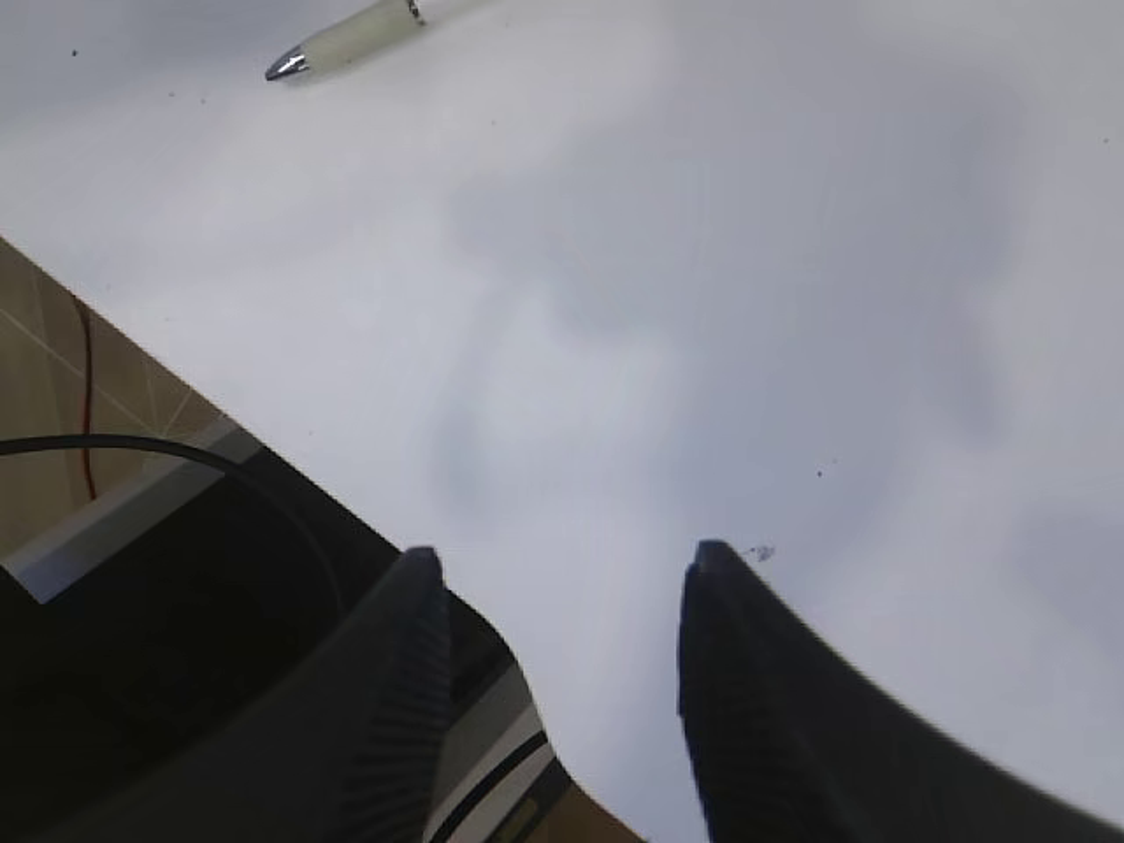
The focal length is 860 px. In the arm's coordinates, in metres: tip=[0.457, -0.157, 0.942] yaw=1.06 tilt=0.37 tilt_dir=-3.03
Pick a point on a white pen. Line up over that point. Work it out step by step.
White pen: at (341, 48)
Spot straight below the gripper: (653, 407)
Offset right in the picture ≈ -0.103 m
Offset up in the picture ≈ 0.113 m
Picture right, in the arm's axes = (cos(yaw), sin(yaw)) = (cos(1.06), sin(1.06)) = (0.489, 0.872)
Picture up, in the arm's axes = (-sin(yaw), cos(yaw)) = (-0.872, 0.489)
Move = offset right × picture right + offset up × picture up = -0.103 × (0.489, 0.872) + 0.113 × (-0.872, 0.489) = (-0.149, -0.035) m
Goal = tip + move = (0.457, -0.157) + (-0.149, -0.035) = (0.308, -0.192) m
Length of the move = √((-0.149)² + (-0.035)²) = 0.153 m
Lined up to begin with (within 0.02 m)? 0.153 ≥ 0.02, so no
